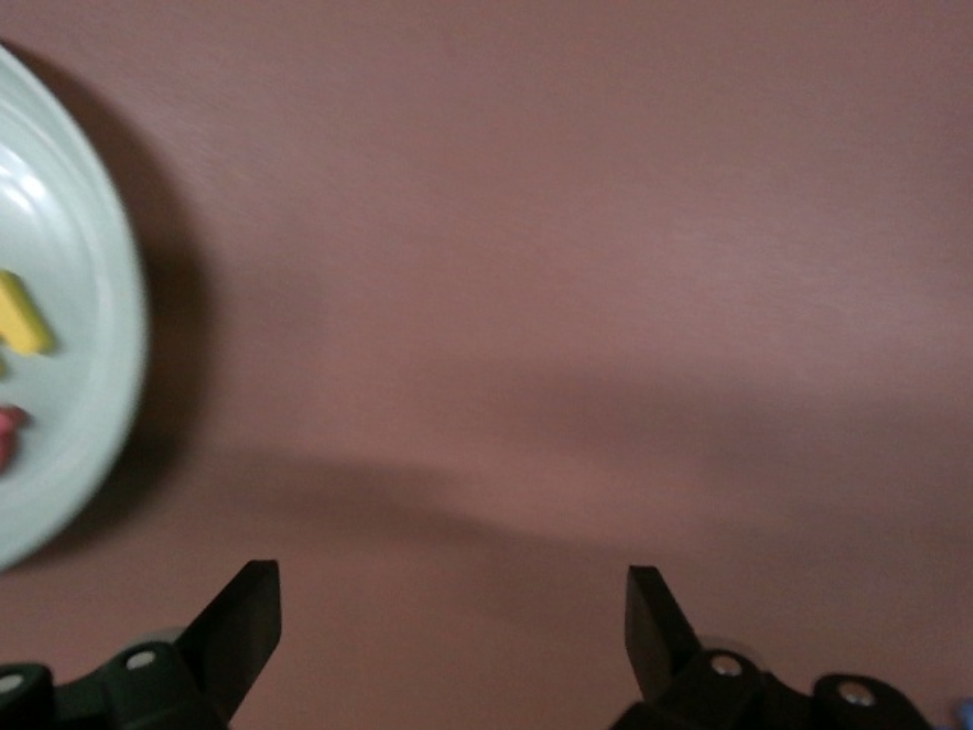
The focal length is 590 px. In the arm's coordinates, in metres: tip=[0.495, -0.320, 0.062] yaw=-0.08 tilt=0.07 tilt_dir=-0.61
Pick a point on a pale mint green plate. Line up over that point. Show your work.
Pale mint green plate: pixel (66, 234)
Where the gripper would land: (454, 508)
Error right in the picture ~ -0.133 m
Error up in the picture ~ 0.107 m
Picture right, in the arm's axes = (cos(yaw), sin(yaw)) = (cos(-0.08), sin(-0.08)) = (0.997, -0.080)
Picture up, in the arm's axes = (-sin(yaw), cos(yaw)) = (0.080, 0.997)
Move = error right * picture right + error up * picture up = -0.133 * (0.997, -0.080) + 0.107 * (0.080, 0.997) = (-0.124, 0.117) m
Target = tip + move = (0.495, -0.320) + (-0.124, 0.117) = (0.371, -0.203) m
Distance to move = sqrt((-0.124)**2 + 0.117**2) = 0.170 m
Already lined up (within 0.02 m)? 0.170 >= 0.02, so no
